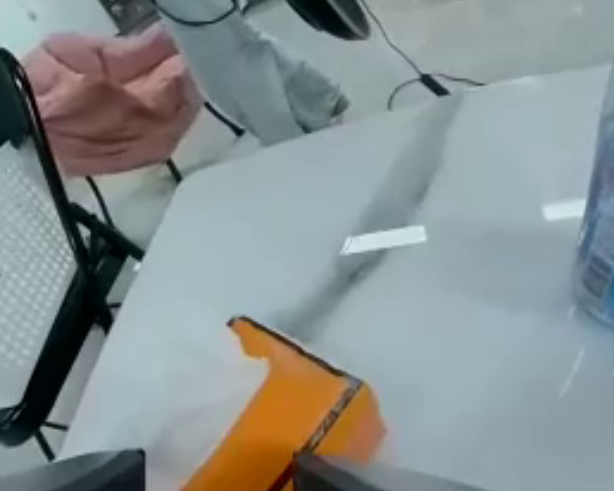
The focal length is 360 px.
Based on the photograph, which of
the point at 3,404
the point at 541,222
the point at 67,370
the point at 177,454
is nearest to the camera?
the point at 177,454

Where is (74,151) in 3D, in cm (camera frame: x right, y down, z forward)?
(-81.4, -36.0, 110.5)

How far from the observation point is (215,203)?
424mm

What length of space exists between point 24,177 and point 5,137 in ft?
0.288

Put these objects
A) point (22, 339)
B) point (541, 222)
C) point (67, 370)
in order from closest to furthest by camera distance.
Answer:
point (541, 222), point (22, 339), point (67, 370)

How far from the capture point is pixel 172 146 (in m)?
1.197

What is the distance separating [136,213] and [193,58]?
0.801 metres

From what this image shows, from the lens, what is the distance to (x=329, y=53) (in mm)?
2036

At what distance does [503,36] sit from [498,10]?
42.7 cm

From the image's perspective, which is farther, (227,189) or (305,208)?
(227,189)

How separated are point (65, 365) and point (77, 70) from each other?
58.75 inches

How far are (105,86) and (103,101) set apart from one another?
5.1 centimetres

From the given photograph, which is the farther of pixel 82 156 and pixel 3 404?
pixel 82 156

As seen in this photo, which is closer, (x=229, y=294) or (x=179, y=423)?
(x=179, y=423)

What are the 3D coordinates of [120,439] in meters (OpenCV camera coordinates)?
(-0.140, 0.153, 0.231)

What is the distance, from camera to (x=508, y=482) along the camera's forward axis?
0.504ft

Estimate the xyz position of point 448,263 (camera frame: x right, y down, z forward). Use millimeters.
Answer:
(101, 12, 259)

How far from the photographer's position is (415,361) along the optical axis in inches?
8.55

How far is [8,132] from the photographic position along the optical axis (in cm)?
41.9

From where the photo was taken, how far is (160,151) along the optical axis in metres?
1.157

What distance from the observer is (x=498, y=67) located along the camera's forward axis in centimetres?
130.8

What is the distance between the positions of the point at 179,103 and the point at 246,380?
47.89 inches

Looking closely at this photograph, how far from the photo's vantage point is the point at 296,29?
275.6 cm
